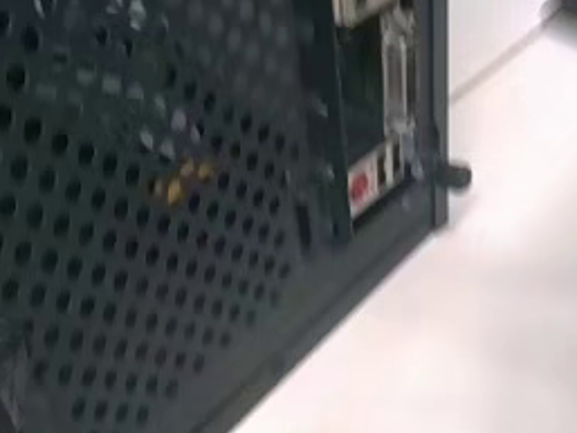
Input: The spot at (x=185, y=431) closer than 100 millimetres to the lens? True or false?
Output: false
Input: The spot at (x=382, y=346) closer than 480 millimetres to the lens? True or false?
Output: true
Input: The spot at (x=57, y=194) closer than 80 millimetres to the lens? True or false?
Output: false
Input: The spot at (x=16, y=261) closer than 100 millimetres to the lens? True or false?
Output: false
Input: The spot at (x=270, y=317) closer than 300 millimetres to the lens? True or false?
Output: true
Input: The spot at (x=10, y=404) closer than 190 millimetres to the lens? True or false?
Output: true
